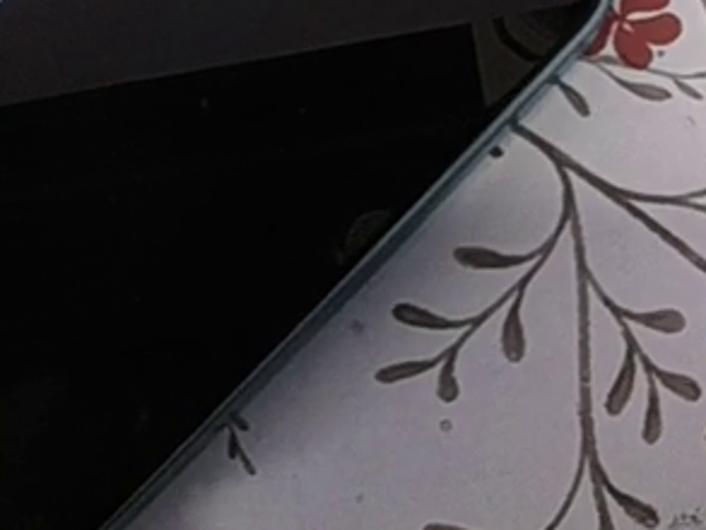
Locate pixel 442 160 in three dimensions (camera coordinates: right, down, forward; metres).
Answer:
(0.011, -0.013, 0.103)

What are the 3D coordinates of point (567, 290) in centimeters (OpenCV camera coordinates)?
(2.8, 0.4, 10.6)

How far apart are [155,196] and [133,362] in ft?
0.073

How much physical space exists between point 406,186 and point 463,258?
13 mm

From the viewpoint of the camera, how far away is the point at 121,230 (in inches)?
4.28

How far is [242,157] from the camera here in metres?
0.107

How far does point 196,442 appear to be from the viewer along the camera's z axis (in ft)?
0.351

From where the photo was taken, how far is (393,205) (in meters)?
0.103

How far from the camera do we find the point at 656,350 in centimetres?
10.3

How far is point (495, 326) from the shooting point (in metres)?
0.107

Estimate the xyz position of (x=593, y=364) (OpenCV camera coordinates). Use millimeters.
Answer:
(31, 14, 105)

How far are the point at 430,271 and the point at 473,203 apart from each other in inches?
0.43

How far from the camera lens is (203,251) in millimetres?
107

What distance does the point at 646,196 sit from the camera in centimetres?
10.6

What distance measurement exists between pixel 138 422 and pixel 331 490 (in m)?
0.027

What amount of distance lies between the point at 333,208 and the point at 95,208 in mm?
34

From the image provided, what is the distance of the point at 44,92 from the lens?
0.113 meters
